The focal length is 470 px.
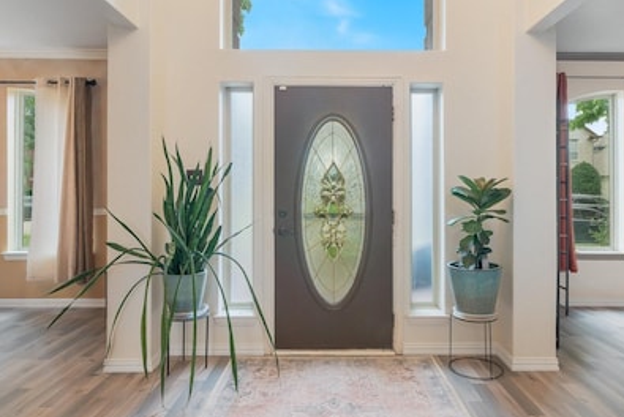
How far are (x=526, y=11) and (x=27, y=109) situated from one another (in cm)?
492

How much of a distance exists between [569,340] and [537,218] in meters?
1.27

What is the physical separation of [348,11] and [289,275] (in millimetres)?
2076

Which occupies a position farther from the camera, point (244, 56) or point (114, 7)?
point (244, 56)

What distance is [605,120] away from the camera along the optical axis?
4.78 m

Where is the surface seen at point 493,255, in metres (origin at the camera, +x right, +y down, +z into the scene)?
(1.37, 0.34, 3.45)

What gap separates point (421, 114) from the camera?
3.58 m

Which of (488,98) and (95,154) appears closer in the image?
(488,98)

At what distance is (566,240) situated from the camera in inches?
172

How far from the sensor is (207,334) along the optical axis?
3471mm

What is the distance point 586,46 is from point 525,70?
1.83 meters

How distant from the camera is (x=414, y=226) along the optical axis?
361 centimetres

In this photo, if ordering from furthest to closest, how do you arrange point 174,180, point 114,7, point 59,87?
point 59,87, point 174,180, point 114,7

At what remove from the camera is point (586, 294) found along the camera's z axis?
4724 mm

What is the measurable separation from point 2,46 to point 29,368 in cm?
322

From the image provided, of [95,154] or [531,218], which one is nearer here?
[531,218]

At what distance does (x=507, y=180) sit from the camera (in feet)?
10.6

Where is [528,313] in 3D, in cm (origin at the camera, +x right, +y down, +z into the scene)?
(151, 73, 321)

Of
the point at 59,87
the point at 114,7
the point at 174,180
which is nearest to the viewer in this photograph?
the point at 114,7

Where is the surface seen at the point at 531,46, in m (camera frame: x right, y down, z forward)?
(1.52, -1.12, 3.10)

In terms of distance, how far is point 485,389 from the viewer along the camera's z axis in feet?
9.57

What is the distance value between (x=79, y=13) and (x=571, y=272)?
5.08 m

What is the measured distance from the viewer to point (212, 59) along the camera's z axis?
136 inches
